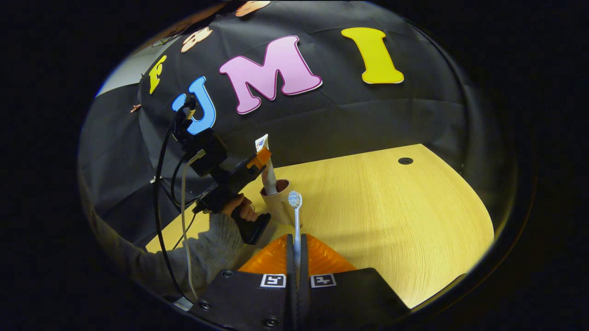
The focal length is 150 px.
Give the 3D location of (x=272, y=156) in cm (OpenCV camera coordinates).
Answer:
(-10.2, -7.1, 68.1)

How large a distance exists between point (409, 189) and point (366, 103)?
0.355 metres

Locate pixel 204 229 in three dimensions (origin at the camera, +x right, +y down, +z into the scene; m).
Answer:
(-0.305, 0.228, 0.396)

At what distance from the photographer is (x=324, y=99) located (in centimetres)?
45.9

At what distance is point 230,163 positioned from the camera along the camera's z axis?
0.777 meters

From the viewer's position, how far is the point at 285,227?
12.60 inches

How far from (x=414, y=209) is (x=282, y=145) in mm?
550

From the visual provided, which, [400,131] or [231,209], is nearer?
[231,209]

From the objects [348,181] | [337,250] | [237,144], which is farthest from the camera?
[237,144]

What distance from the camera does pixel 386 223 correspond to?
229mm

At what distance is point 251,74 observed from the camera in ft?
1.427

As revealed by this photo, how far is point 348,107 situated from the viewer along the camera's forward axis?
1.500 ft

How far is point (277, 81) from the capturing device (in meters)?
0.445

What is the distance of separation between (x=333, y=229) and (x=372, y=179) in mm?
210

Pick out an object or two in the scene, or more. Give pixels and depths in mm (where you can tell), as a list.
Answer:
- cup (277, 202): 306 mm
- desk (382, 220): 239 mm
- toothbrush (295, 216)

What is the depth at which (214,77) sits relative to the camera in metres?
0.452

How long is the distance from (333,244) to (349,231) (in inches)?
1.67

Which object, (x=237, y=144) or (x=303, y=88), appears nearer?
(x=303, y=88)
